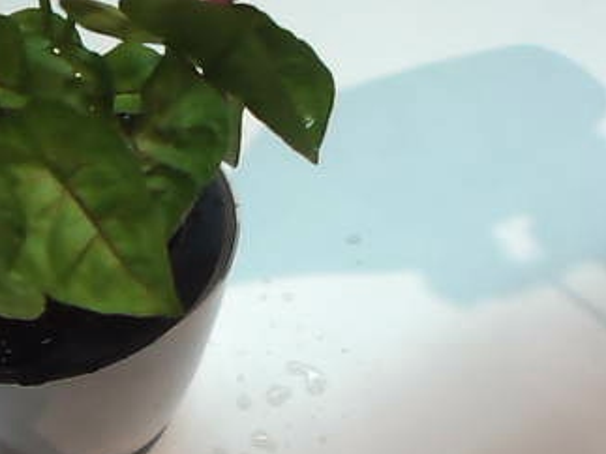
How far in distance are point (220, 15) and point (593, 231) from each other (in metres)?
0.339

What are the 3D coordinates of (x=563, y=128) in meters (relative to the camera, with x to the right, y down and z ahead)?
(0.169, -0.065, 0.579)

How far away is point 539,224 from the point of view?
519 millimetres

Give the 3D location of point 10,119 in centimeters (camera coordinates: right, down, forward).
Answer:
(-7.7, -2.8, 21.6)

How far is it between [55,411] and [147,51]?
131 millimetres

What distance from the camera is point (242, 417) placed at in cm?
40.9

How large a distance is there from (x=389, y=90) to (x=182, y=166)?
1.215 ft

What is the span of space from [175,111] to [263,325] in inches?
8.57

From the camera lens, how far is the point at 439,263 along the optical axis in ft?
1.605

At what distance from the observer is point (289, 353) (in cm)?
43.6

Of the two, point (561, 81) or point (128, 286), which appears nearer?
point (128, 286)

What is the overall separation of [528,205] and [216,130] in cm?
32.4

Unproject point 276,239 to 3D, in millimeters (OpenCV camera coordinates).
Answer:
(-15, 7, 485)

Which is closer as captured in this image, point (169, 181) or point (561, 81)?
point (169, 181)

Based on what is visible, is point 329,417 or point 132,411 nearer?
point 132,411

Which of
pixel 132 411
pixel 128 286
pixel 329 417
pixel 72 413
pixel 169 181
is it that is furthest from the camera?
pixel 329 417

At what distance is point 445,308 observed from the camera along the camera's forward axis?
468mm

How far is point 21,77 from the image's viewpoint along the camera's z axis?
22.8cm

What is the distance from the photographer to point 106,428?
0.329 meters

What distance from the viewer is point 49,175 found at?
21.1 centimetres

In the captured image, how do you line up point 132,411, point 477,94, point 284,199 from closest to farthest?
point 132,411 → point 284,199 → point 477,94

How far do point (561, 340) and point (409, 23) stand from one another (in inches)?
10.91

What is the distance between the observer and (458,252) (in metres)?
0.496
